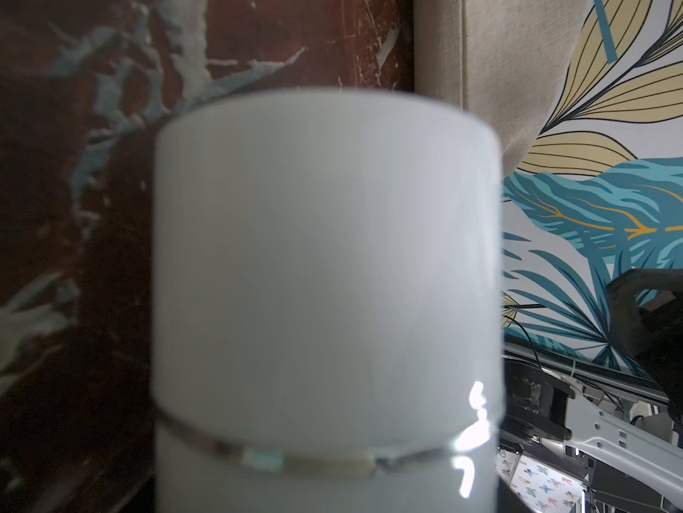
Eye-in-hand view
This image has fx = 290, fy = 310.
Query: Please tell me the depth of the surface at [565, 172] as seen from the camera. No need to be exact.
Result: Approx. 21 inches
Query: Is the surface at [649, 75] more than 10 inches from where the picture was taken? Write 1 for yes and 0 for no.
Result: 1
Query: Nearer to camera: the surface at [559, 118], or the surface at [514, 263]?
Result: The surface at [559, 118]
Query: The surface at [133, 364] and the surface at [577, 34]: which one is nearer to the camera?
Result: The surface at [133, 364]
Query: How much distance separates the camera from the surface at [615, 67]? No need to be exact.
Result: Approx. 17 inches
